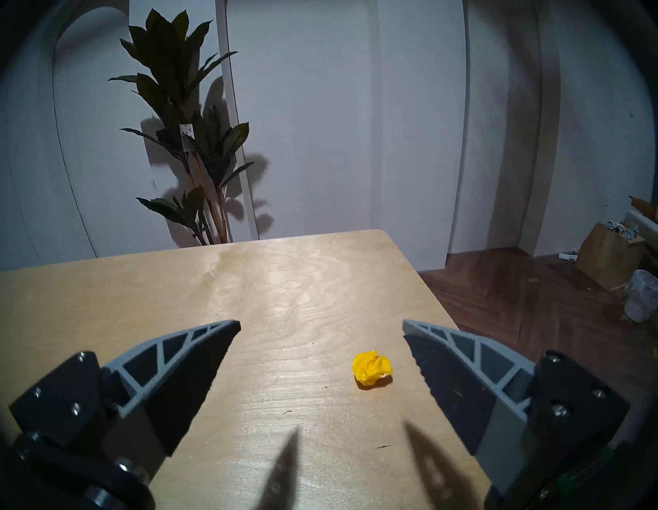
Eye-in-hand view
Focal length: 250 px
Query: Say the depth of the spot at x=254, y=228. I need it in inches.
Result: 63.0 inches
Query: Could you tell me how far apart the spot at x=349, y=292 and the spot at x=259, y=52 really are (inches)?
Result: 59.9 inches
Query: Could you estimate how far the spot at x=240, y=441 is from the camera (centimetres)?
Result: 17.9 centimetres
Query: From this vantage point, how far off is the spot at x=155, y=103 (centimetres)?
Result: 94.3 centimetres
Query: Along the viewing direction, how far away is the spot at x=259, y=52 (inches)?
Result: 48.8 inches
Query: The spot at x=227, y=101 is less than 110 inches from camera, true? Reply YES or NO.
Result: YES
